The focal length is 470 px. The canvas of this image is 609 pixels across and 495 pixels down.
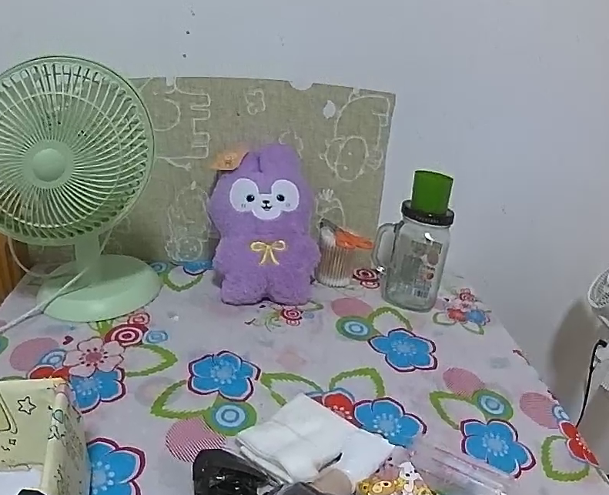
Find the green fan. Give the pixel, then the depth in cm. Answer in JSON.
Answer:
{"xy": [60, 168], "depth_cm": 42.3}

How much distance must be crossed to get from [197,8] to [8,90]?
300 millimetres

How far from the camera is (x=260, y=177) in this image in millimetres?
633

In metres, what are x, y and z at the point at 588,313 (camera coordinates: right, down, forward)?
(0.608, 0.104, 0.876)

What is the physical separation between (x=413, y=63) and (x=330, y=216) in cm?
27.3

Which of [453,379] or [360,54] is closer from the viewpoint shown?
[453,379]

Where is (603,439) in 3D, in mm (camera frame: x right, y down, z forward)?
(827, 453, 1017)

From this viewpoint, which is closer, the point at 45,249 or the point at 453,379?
the point at 453,379

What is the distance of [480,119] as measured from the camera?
703 mm

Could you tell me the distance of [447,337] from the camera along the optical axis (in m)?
0.58

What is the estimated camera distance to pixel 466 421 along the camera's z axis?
0.43m

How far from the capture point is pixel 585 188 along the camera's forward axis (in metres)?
0.77

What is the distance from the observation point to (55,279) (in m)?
0.59

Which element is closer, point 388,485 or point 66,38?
point 388,485

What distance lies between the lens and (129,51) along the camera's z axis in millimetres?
597

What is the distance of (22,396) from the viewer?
0.910ft

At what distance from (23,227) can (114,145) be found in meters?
0.14

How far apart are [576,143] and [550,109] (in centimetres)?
8.4

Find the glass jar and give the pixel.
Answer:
[416,253]
